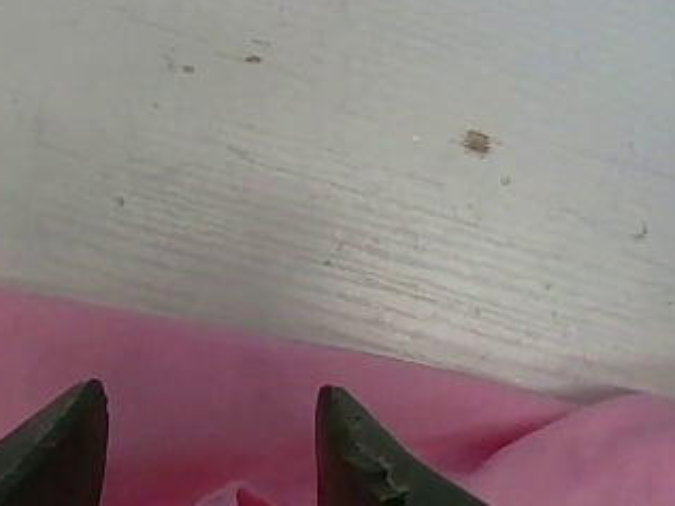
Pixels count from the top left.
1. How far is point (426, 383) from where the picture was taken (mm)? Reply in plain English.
About 196 mm.
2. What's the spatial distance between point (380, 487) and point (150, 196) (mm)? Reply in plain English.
Best guess: 117 mm.
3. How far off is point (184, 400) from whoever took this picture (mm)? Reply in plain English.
Its depth is about 190 mm.
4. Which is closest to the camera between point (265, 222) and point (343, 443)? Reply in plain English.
Point (343, 443) is nearer the lens.
